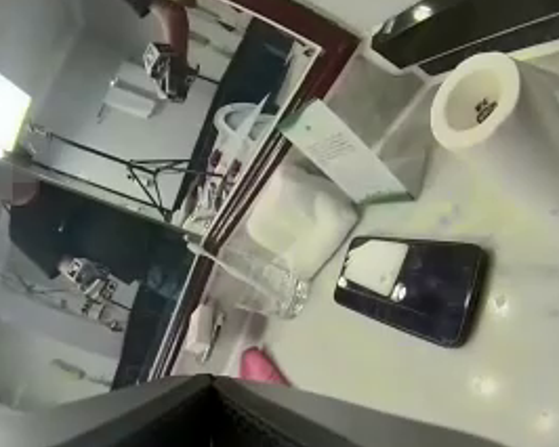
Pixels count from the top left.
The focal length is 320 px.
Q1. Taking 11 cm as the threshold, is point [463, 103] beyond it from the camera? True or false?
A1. True

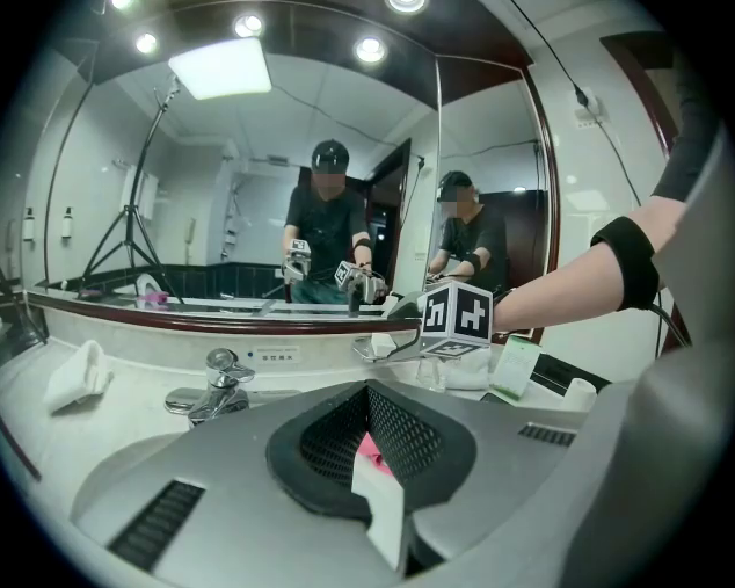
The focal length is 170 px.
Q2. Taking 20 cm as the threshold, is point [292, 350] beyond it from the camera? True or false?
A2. True

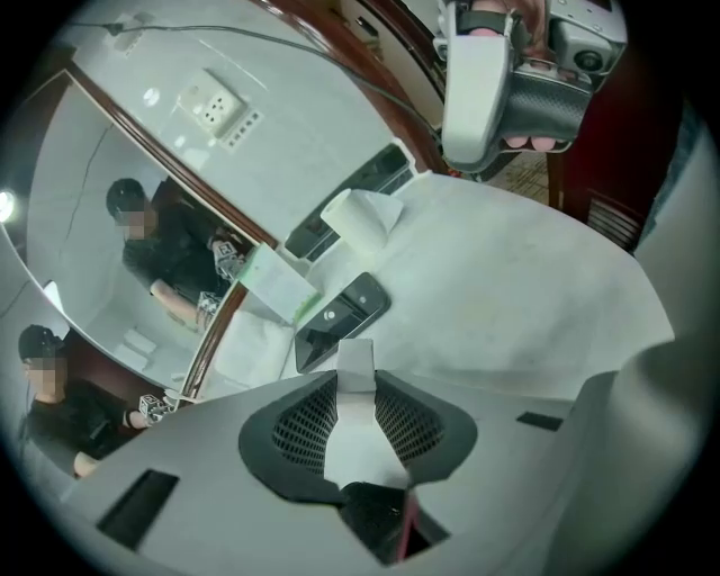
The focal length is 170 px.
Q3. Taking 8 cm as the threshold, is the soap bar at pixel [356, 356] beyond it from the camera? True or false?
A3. True

